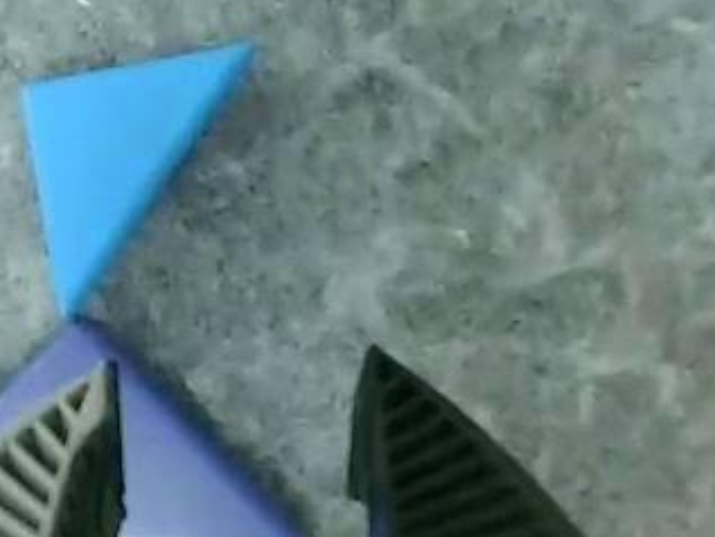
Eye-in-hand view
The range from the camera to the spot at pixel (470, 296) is 0.159 m.
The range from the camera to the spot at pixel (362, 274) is 0.156 m.
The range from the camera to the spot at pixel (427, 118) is 0.156 m.
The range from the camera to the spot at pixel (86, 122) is 0.138 m.
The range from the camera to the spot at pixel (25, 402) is 0.141 m.
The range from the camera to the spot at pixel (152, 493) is 0.146 m.
